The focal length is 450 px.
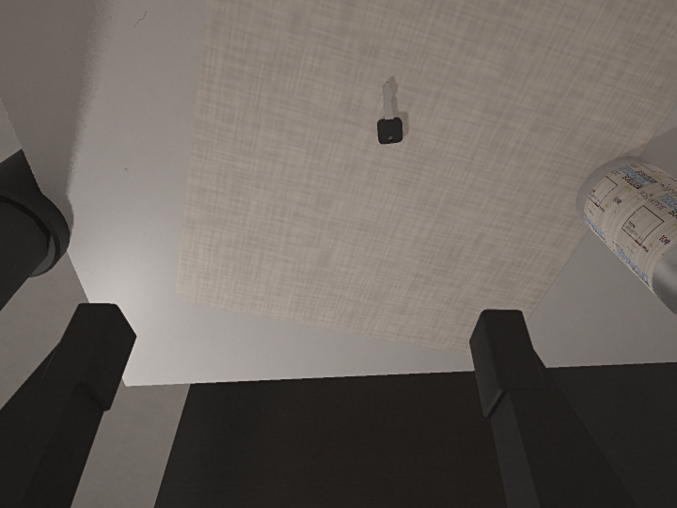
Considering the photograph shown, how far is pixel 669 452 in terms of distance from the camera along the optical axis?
25.69 inches

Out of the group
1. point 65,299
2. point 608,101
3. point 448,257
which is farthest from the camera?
point 65,299

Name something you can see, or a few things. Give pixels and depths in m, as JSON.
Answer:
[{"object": "key", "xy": [388, 121], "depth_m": 0.349}]

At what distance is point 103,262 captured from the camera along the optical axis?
1.372 ft

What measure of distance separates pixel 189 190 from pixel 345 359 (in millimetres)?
251

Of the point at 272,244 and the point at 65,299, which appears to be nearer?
the point at 272,244

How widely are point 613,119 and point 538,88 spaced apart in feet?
0.234

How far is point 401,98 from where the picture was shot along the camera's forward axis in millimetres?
342

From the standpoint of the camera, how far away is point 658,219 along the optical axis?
1.018 feet

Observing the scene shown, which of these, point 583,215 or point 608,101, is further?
point 583,215

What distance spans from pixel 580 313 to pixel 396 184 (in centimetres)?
25.8

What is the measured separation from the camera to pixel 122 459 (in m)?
2.187

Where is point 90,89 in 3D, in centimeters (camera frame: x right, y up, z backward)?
(-18.3, 12.1, -33.2)

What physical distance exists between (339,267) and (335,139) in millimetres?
126

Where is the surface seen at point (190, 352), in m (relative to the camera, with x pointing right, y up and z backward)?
(-0.161, -0.107, -0.487)

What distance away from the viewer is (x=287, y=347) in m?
0.488

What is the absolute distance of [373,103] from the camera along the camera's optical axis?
344 mm

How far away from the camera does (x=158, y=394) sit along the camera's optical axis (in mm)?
1931
